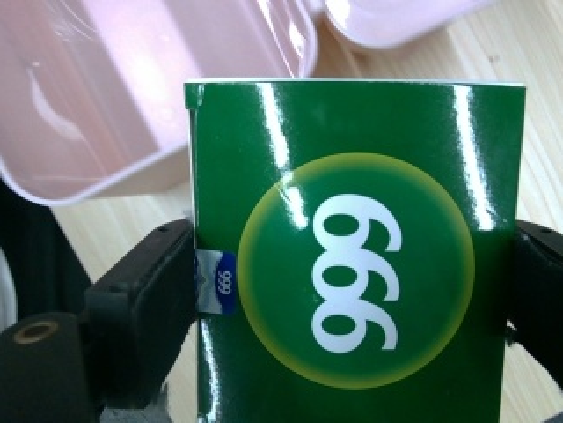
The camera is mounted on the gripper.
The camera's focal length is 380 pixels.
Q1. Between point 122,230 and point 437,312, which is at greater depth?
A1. Point 122,230.

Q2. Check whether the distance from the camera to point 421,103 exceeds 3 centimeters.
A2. Yes.

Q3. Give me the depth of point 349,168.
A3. 8.3 centimeters.

